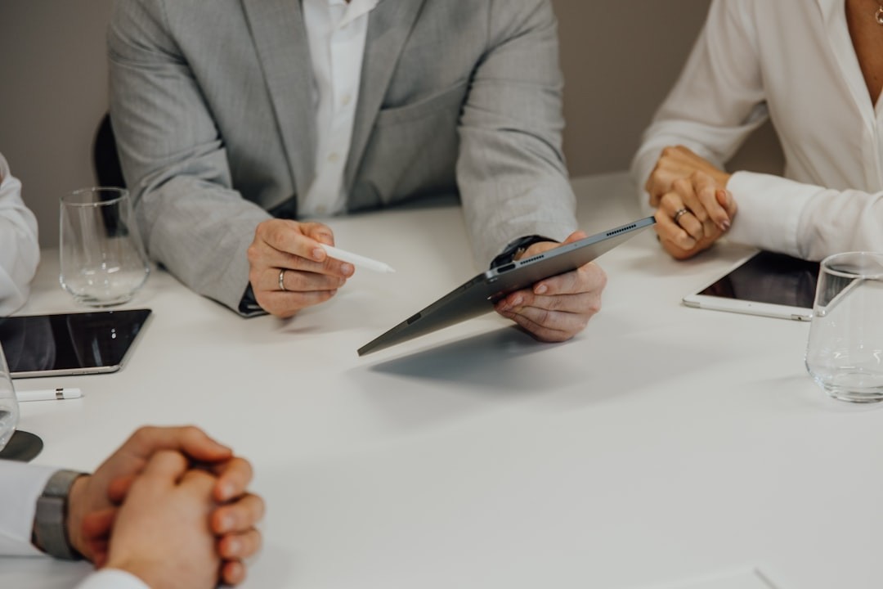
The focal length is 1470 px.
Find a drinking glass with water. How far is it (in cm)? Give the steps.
Pixel: (100, 247)
Edges: (91, 188), (109, 306)
Apparent span = √((109 − 91)² + (306 − 188)²) = 119 px
Actual span ≈ 9.6 cm
Distance = focal length × actual span ÷ apparent span = 1470 × 9.6 ÷ 119 = 118.6 cm
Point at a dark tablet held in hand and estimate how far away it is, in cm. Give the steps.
Pixel: (501, 285)
Edges: (359, 352), (652, 219)
Apparent span = √((652 − 359)² + (352 − 219)²) = 322 px
Actual span ≈ 22.2 cm
Distance = focal length × actual span ÷ apparent span = 1470 × 22.2 ÷ 322 = 101.3 cm
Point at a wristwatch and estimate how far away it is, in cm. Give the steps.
Pixel: (55, 517)
Edges: (53, 556), (58, 470)
Apparent span = √((58 − 53)² + (556 − 470)²) = 86 px
Actual span ≈ 5.2 cm
Distance = focal length × actual span ÷ apparent span = 1470 × 5.2 ÷ 86 = 88.9 cm
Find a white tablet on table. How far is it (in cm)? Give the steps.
Pixel: (763, 287)
Edges: (683, 298), (818, 278)
Apparent span = √((818 − 683)² + (298 − 278)²) = 136 px
Actual span ≈ 10.9 cm
Distance = focal length × actual span ÷ apparent span = 1470 × 10.9 ÷ 136 = 117.8 cm
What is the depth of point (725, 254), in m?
1.279
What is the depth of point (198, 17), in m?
1.272
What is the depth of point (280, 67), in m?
1.307
